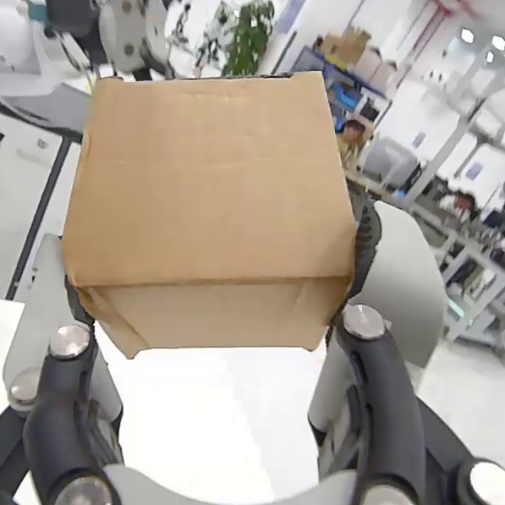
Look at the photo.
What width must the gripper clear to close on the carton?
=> 2.9 inches
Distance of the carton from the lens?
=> 4.2 inches
